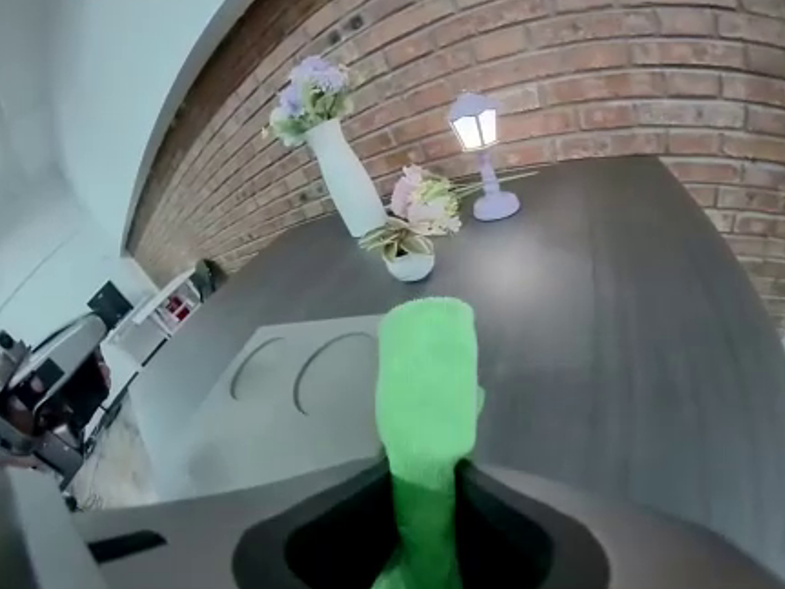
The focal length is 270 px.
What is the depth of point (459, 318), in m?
0.117
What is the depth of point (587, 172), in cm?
43.2
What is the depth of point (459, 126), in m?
0.327
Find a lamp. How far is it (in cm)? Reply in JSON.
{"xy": [474, 112], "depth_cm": 30.7}
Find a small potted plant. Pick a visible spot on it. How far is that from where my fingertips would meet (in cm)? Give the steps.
Where the fingertips would meet: pixel (407, 453), depth: about 10.7 cm
Small potted plant: pixel (408, 254), depth: about 31.7 cm
Ahead = object depth - fingertip depth = 31.7 - 10.7 = 21.0 cm
Right of the fingertips: about -1.1 cm
Down from the fingertips: about -13.4 cm
Total distance = sqrt(ahead^2 + right^2 + down^2) = sqrt(21.0^2 + (-1.1)^2 + (-13.4)^2) = 24.9 cm
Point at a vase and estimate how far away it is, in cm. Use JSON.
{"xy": [356, 199], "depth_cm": 51.9}
